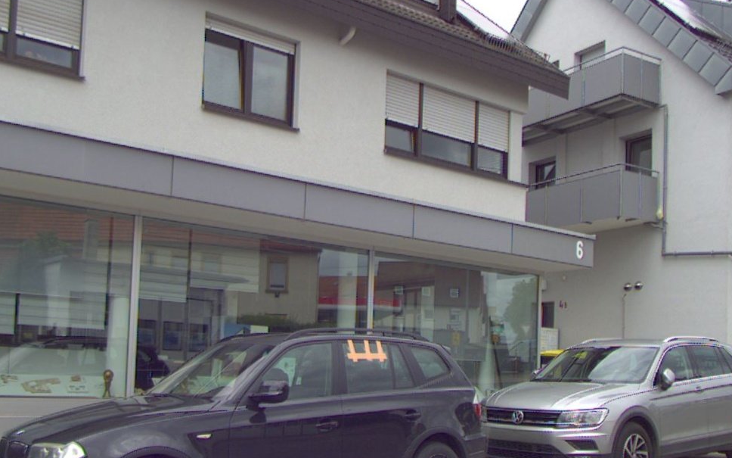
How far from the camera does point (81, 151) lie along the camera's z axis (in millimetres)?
8398

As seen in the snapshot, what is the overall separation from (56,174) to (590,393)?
634 cm

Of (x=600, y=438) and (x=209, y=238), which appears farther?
(x=209, y=238)

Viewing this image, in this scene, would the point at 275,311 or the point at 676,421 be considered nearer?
the point at 676,421

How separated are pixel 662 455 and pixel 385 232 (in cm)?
483

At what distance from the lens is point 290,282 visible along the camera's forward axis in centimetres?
2014

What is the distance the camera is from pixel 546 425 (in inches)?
316

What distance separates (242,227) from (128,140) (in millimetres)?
2011

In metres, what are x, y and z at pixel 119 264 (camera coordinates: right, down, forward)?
(-3.42, 0.46, 10.02)

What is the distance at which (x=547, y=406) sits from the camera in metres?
8.30

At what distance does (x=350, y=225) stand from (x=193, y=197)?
261 cm

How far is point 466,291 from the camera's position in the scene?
14.1 m

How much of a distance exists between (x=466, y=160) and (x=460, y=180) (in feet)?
1.69

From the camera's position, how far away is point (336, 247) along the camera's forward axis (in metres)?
12.6

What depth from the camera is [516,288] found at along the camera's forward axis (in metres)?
23.0

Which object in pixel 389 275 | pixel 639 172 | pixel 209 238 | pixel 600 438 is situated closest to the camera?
pixel 600 438

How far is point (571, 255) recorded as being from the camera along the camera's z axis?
14.0m

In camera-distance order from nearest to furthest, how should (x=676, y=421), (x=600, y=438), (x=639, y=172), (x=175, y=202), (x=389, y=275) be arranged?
(x=600, y=438) < (x=676, y=421) < (x=175, y=202) < (x=389, y=275) < (x=639, y=172)

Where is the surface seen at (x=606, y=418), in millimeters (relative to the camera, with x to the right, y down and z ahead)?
(2537, 1940, 8133)

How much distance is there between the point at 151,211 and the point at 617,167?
12.9m

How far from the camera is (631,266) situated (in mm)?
20114

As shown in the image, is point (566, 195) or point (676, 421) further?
point (566, 195)

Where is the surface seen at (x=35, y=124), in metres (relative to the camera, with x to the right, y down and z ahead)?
(-3.70, -1.14, 8.11)
